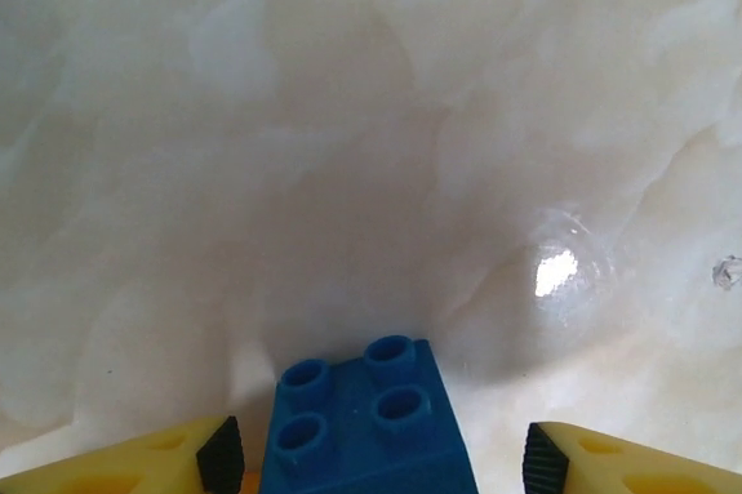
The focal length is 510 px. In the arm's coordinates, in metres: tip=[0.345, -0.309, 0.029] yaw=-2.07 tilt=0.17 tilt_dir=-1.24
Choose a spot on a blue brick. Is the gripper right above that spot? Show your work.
Blue brick: at (363, 455)
Where the gripper would land: (384, 444)
Error right in the image: about -0.005 m
Error up in the image: about 0.010 m, ignoring height (the point only appears below the landing spot because of the viewpoint)
Image right, in the arm's axes = (cos(yaw), sin(yaw)) = (cos(-2.07), sin(-2.07)) = (-0.479, -0.878)
Image up, in the arm's axes = (-sin(yaw), cos(yaw)) = (0.878, -0.479)
Move = error right * image right + error up * image up = -0.005 * (-0.479, -0.878) + 0.010 * (0.878, -0.479) = (0.011, 0.000) m
Goal = tip + move = (0.345, -0.309) + (0.011, 0.000) = (0.356, -0.309) m
Distance to move = sqrt(0.011^2 + 0.000^2) = 0.011 m
Lined up (within 0.02 m)? 0.011 < 0.02, so yes
